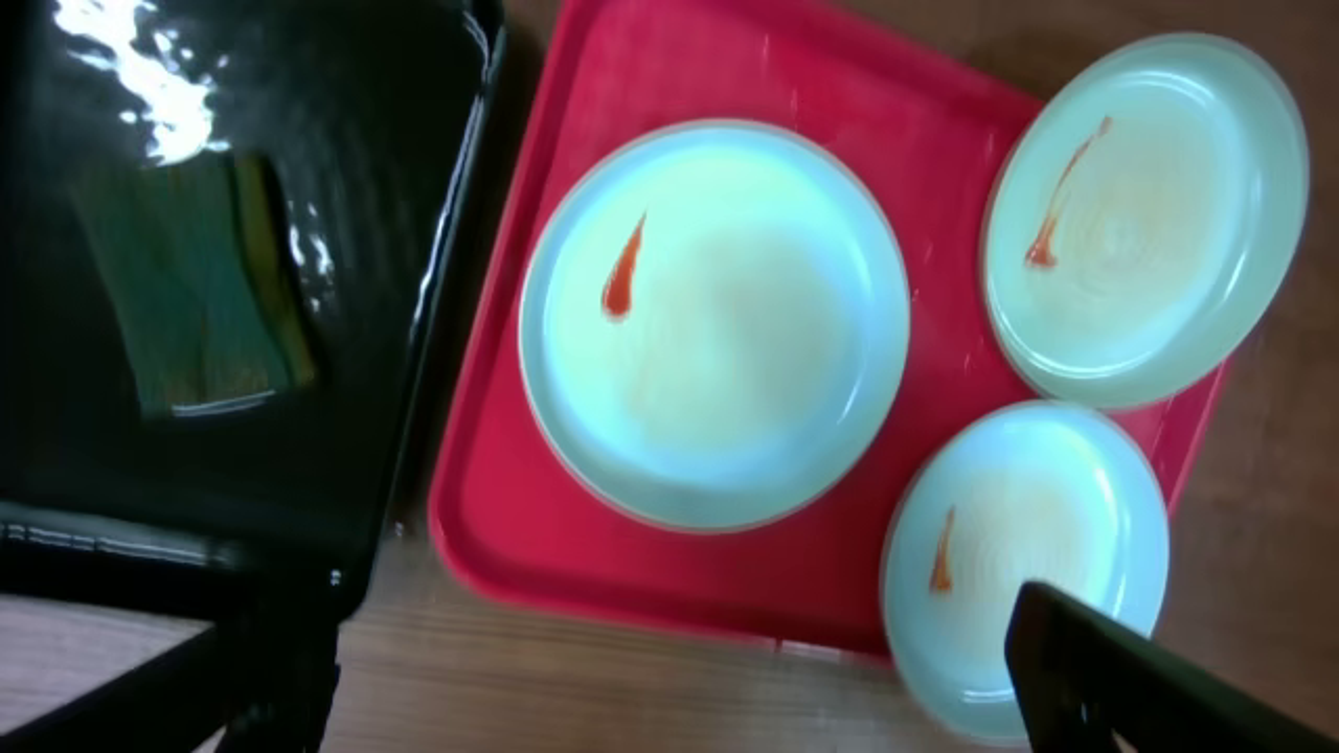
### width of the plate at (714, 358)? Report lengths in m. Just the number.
0.189

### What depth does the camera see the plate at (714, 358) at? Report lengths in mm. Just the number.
327

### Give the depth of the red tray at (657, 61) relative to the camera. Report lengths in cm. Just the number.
30.0

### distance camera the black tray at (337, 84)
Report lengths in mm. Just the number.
272

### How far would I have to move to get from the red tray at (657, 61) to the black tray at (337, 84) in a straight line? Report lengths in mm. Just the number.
133

